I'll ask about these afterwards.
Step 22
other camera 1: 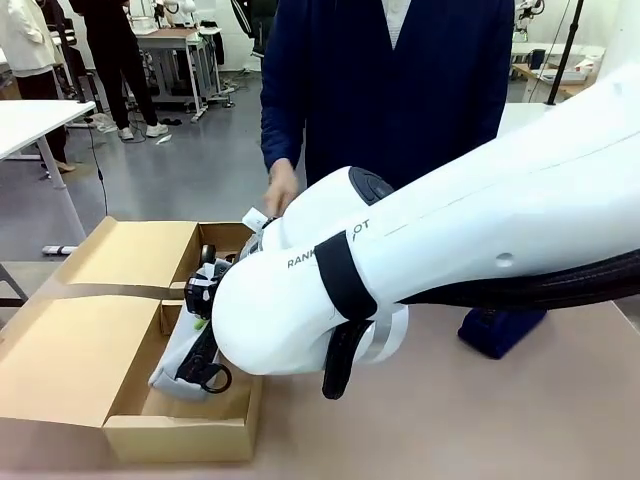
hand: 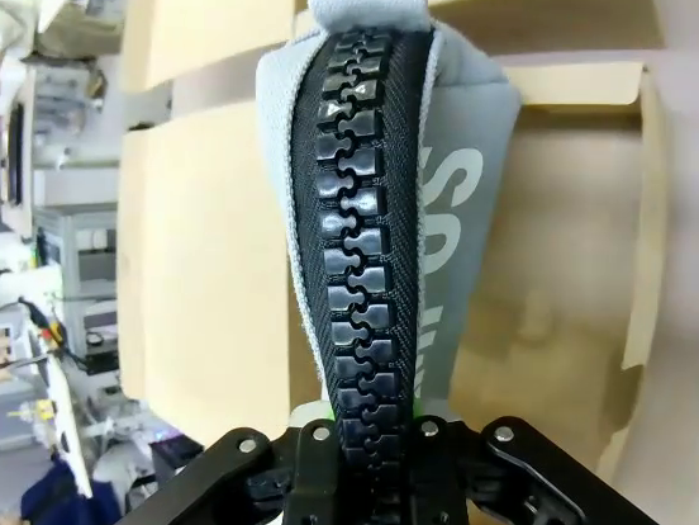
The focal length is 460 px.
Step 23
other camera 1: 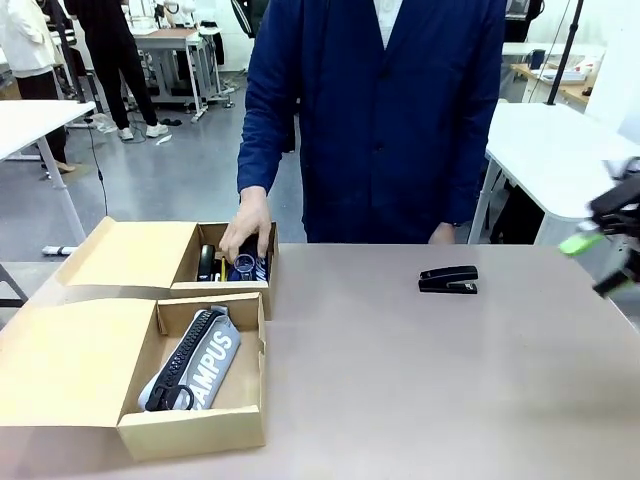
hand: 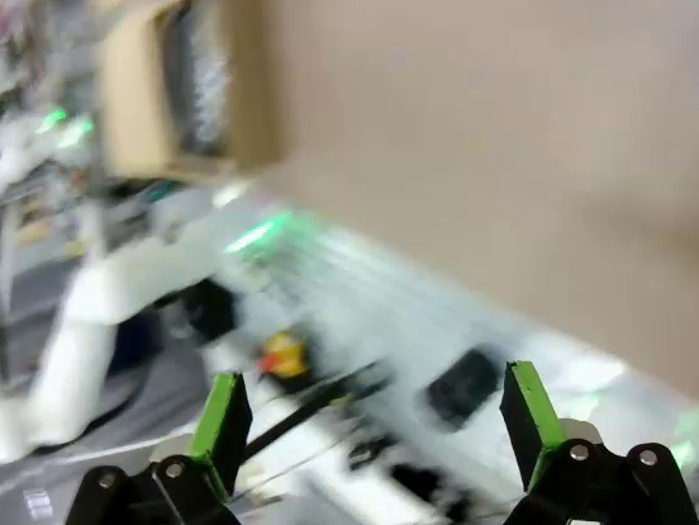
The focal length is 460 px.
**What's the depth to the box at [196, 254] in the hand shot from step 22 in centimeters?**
It's 31 cm away.

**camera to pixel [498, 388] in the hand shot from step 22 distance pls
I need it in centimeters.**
Approximately 27 cm.

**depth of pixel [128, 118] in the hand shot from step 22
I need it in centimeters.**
253 cm.

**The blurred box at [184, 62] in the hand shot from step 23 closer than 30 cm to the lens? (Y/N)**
N

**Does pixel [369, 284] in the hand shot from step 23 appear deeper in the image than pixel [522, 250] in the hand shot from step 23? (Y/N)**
Y

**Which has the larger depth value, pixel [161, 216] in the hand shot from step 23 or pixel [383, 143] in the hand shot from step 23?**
Pixel [161, 216] in the hand shot from step 23 is further away.

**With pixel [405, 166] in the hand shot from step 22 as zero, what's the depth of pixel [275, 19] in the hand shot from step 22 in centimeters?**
Estimated 15 cm.

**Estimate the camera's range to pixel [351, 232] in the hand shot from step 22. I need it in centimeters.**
I'd estimate 8 cm.

